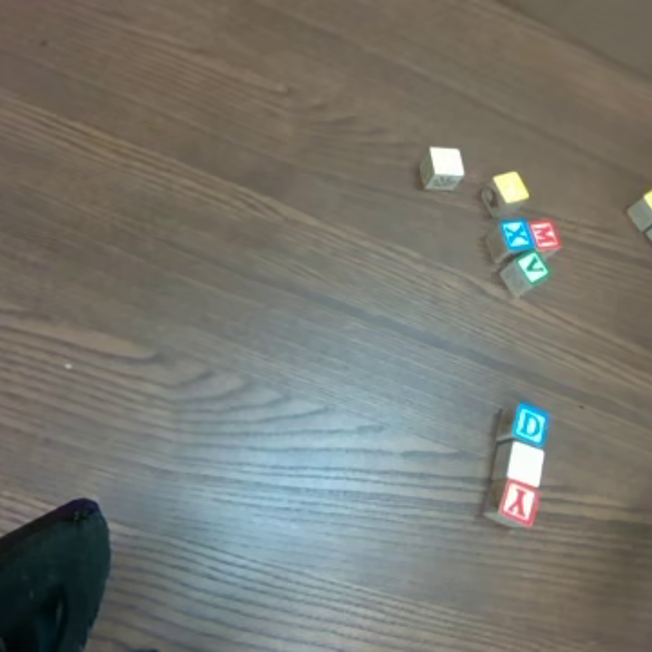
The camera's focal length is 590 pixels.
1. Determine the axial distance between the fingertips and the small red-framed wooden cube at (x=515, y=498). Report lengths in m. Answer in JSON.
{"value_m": 0.288}
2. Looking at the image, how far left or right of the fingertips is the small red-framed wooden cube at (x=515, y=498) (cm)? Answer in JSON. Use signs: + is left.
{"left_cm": -8.6}
